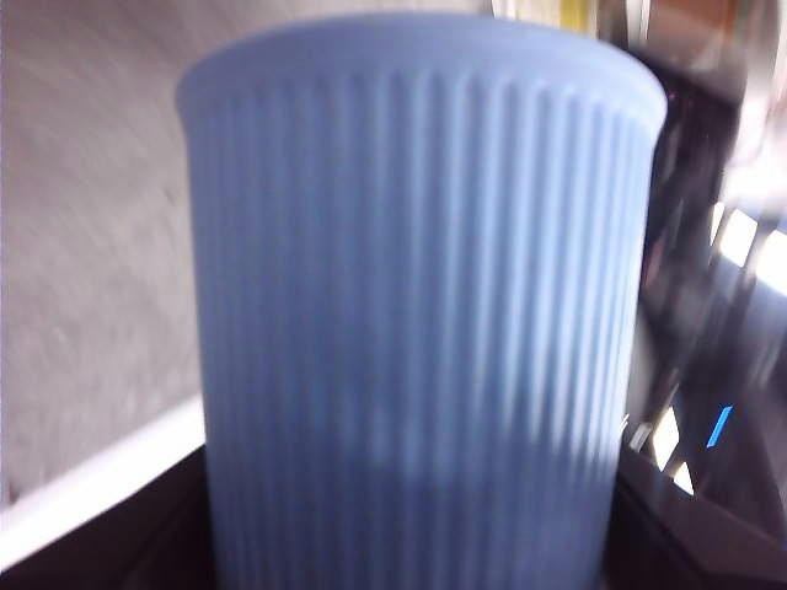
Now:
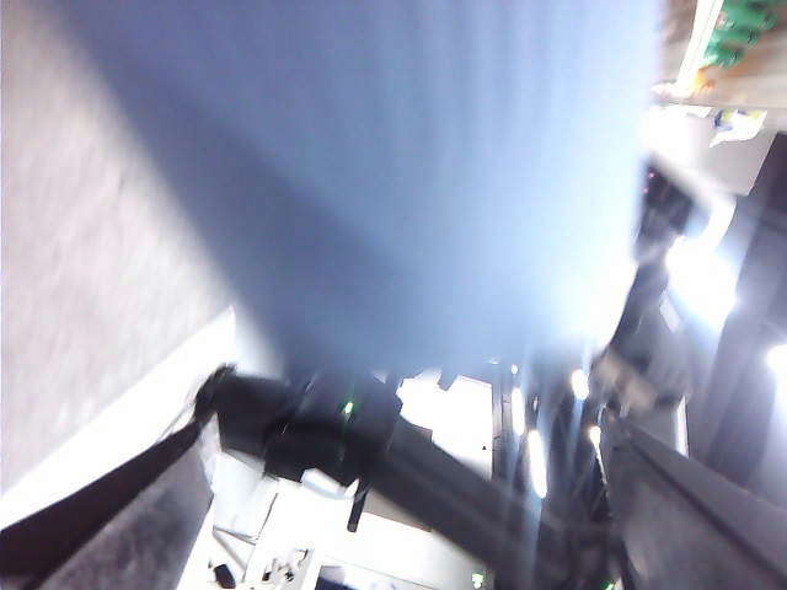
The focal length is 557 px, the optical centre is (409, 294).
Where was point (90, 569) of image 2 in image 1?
on the gripper
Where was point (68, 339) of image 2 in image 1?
[130, 329]
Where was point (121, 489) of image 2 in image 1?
on the gripper
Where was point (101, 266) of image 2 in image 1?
[157, 266]
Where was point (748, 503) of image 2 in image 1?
on the gripper
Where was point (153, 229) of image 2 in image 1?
hidden
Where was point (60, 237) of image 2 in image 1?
[114, 233]
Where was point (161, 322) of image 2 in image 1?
hidden
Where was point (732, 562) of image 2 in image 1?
on the gripper
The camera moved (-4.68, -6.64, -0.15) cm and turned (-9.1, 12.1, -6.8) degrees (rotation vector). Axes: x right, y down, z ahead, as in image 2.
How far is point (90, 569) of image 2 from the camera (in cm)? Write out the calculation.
In image 1: it moves with the camera, so can't triangulate
Depth ≈ 7.9 cm
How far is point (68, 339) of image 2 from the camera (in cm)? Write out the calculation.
In image 1: (130, 329)
Lens distortion: small
Corrected for the turn = (130, 329) rotated by (9.1, -12.1, 6.8) degrees = (-37, 192)
Parallax in y = 192 - 339 = -147 px
Pixels from centre = 192 - 294 = -102 px
Depth = (focal length * move down - pixels from centre * move ahead) / parallax = (557 * (-6.64) - (-102) * (-0.15)) / (-147) = (-3698.48 - 15.3) / (-147) = -3713.78 / (-147) = 25.3 cm
